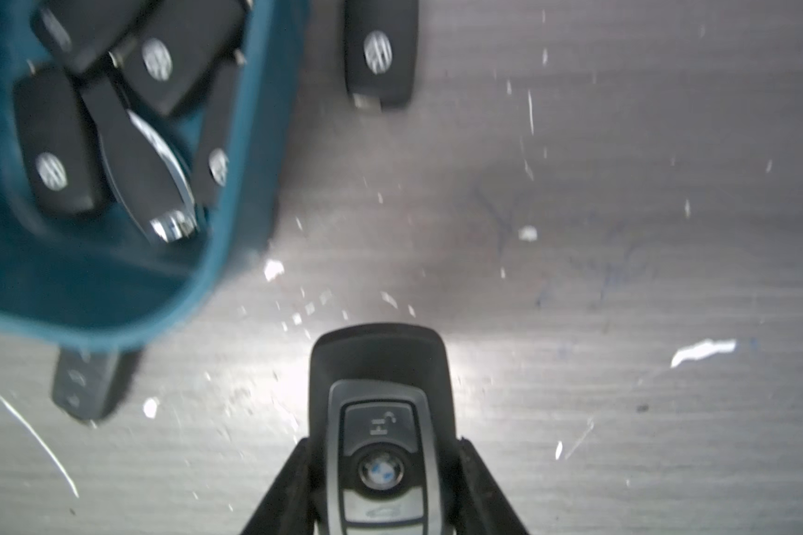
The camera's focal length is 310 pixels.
Operator: I need the width of the chrome-rimmed car key near (142, 165). In mm, please.
Robot: 32 millimetres
Operator: I need the actual distance from the storage box near (74, 284) to the chrome-rimmed car key near (142, 165), not the on-screen one. In mm, please.
Robot: 58 millimetres
